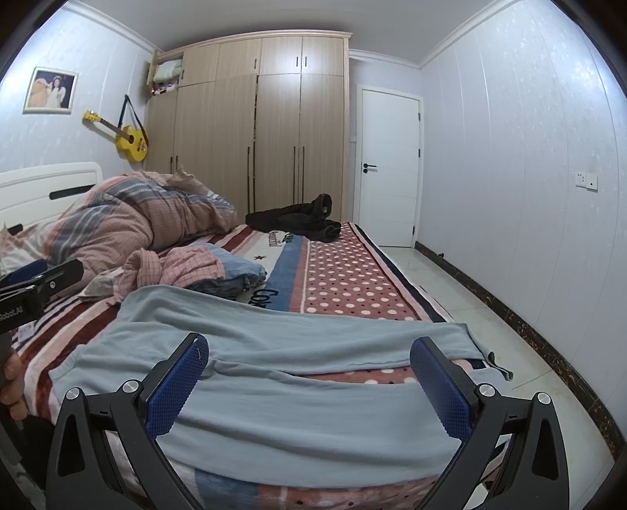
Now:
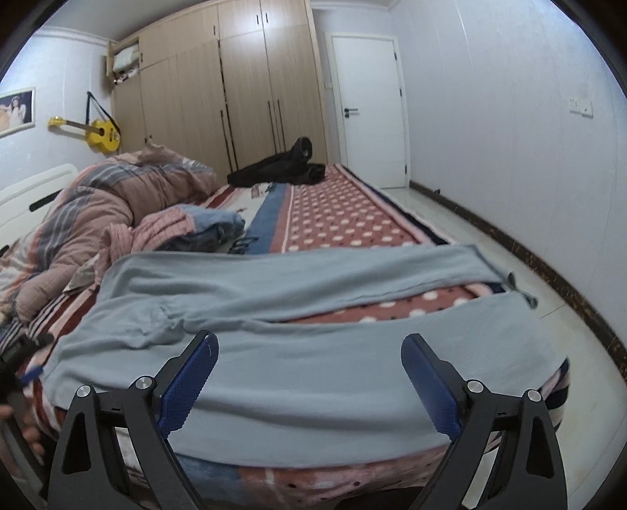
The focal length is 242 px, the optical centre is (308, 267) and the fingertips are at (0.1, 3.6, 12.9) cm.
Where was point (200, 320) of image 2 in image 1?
[231, 364]
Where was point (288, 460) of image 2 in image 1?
[302, 481]
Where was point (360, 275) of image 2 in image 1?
[368, 344]
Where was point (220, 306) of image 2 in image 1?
[248, 354]
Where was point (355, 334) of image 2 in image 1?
[361, 392]
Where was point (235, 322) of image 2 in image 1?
[263, 371]
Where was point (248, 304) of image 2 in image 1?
[273, 356]
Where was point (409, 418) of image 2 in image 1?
[399, 456]
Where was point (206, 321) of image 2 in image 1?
[237, 366]
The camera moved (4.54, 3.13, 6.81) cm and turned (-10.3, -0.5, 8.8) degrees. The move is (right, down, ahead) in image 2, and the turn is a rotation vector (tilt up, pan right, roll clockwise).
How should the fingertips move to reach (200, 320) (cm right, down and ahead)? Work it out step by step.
In image 1: (231, 364)
Lens distortion: too large to triangulate
Depth by eye ~ 28.1 cm
Right of the camera ~ -13.8 cm
Down from the camera ~ 6.8 cm
Offset = (right, down, depth) - fingertips = (-13.8, 6.8, 28.1) - (0.1, 3.6, 12.9) = (-13.9, 3.2, 15.2) cm
Would the fingertips close on that exact spot? no
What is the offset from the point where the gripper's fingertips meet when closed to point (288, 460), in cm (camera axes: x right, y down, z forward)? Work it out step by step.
In image 1: (302, 481)
Lens distortion: too large to triangulate
Depth by eye ~ 15.6 cm
Right of the camera ~ -1.7 cm
Down from the camera ~ 16.4 cm
Offset = (right, down, depth) - fingertips = (-1.7, 16.4, 15.6) - (0.1, 3.6, 12.9) = (-1.8, 12.8, 2.7) cm
Would the fingertips close on that exact spot? no
